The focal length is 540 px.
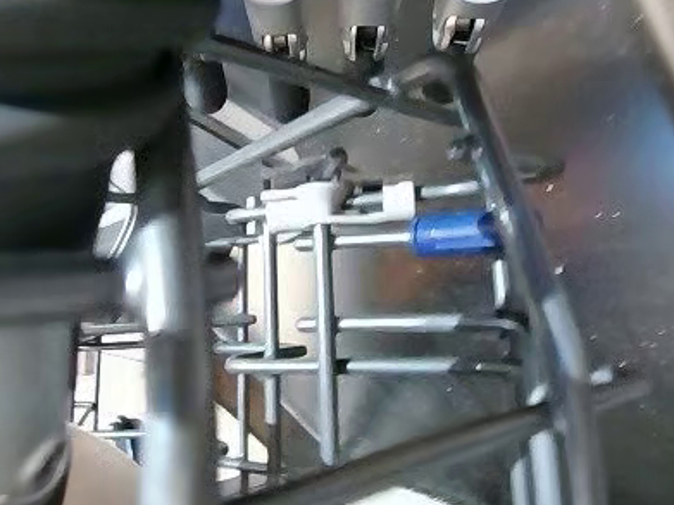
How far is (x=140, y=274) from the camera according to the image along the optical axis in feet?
0.200

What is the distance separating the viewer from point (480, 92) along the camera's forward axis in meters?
0.136

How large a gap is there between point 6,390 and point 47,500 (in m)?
0.032

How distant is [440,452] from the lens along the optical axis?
8.9cm

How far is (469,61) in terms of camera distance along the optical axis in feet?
0.437

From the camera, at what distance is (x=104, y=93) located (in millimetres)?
57

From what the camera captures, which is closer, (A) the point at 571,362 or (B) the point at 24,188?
(B) the point at 24,188

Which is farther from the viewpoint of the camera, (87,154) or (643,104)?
(643,104)

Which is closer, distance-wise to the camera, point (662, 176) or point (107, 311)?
point (107, 311)

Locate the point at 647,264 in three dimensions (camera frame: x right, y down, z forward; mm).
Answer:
(123, 5, 230)

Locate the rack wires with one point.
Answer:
(333, 321)

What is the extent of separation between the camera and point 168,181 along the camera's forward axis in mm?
64

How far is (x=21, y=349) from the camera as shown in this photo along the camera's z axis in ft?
0.228

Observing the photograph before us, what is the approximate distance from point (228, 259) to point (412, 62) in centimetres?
8.5

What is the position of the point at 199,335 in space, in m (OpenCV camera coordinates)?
(-0.016, 0.009, 0.060)

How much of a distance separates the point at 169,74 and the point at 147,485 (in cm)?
4.6

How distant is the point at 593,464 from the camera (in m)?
0.102
